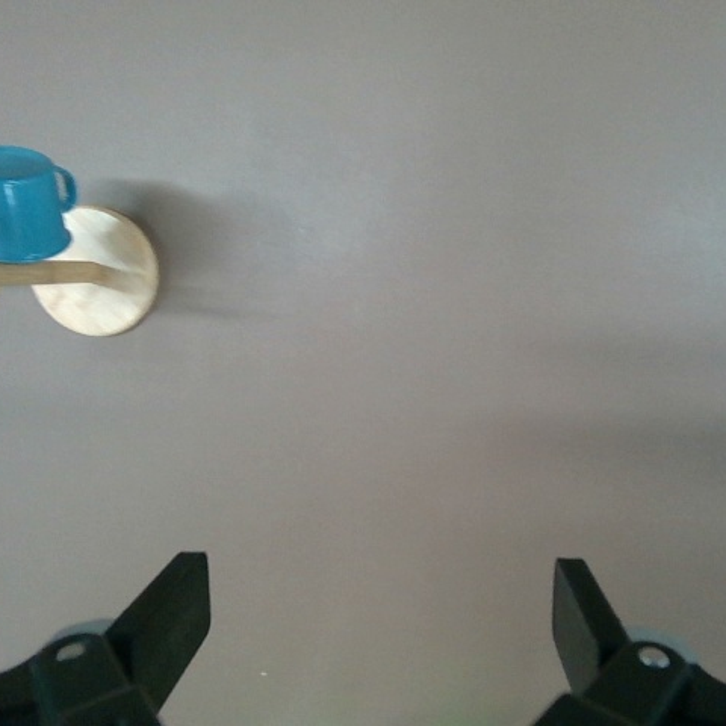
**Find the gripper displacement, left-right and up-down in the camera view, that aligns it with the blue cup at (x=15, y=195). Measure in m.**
Adjust 0.296 m left and 0.169 m up.

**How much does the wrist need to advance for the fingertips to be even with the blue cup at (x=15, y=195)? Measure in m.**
Estimated 0.292 m.

